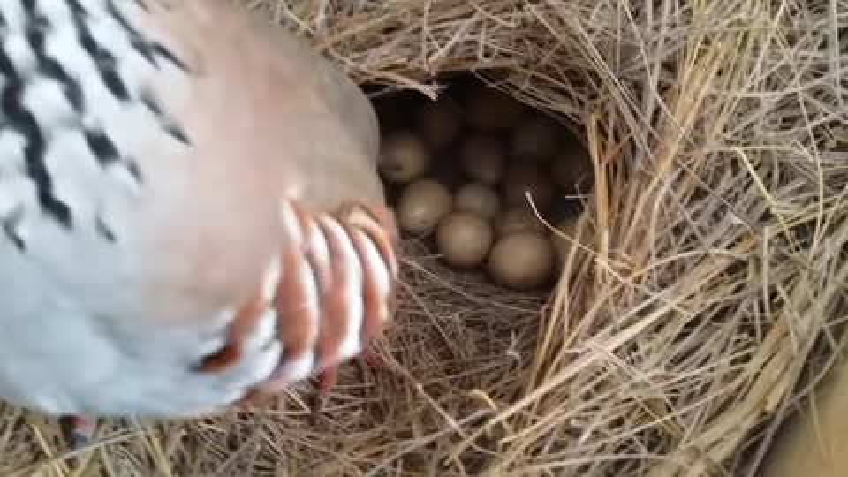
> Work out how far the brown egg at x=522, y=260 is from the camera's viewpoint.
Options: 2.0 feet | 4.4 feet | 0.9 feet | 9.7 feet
4.4 feet
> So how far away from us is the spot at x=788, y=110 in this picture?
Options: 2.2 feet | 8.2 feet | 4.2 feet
4.2 feet
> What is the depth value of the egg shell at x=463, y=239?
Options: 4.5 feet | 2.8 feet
4.5 feet
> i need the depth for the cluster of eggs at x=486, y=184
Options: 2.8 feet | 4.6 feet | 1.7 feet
4.6 feet
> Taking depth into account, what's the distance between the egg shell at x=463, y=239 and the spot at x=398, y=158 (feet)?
0.2 feet
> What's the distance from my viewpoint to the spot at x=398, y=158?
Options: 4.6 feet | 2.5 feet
4.6 feet
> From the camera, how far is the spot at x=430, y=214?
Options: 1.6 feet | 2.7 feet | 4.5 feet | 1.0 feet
4.5 feet
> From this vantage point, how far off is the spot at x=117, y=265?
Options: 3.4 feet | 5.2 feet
3.4 feet
